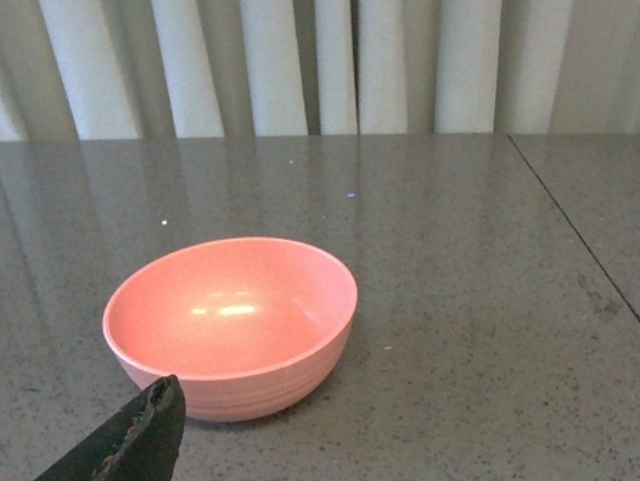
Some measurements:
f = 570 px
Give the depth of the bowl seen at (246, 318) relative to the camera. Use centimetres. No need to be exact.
The depth is 38 centimetres.
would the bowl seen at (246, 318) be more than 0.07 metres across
Yes
